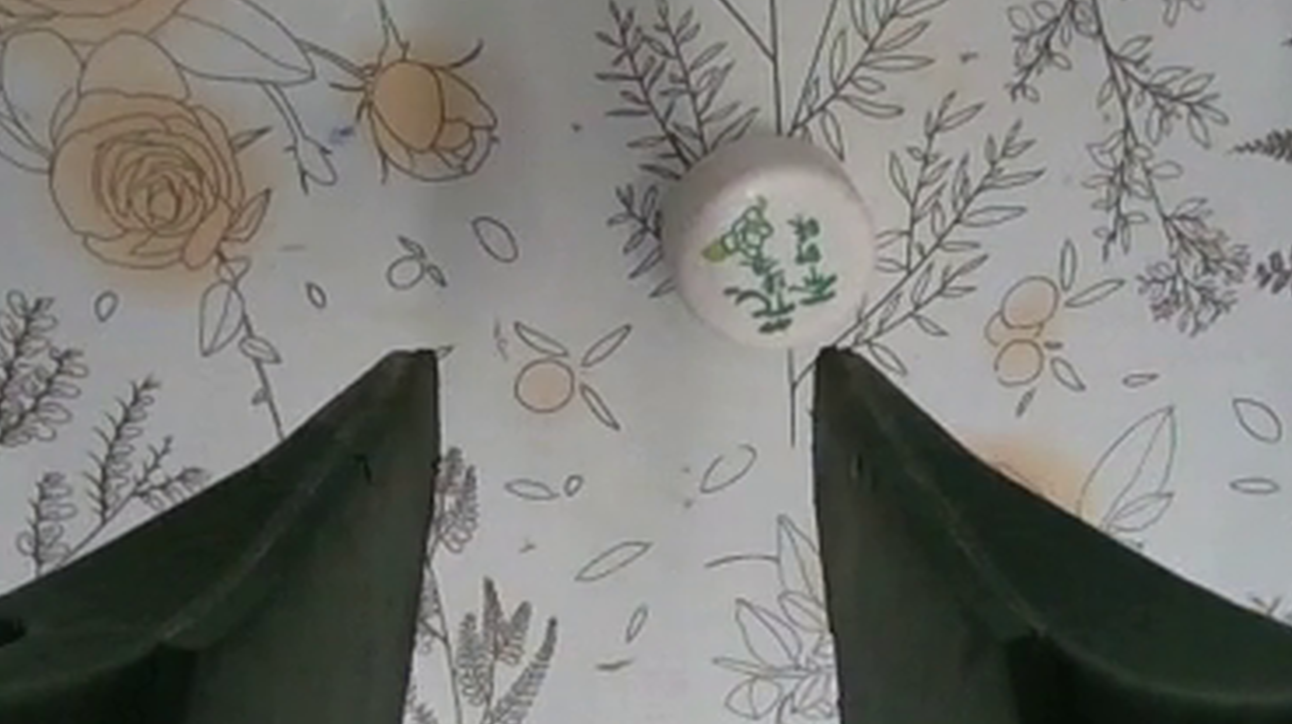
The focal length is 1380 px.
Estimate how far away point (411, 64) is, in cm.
19.0
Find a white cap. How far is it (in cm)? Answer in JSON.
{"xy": [768, 232], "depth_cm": 19.4}
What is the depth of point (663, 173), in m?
0.200
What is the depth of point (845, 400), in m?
0.130
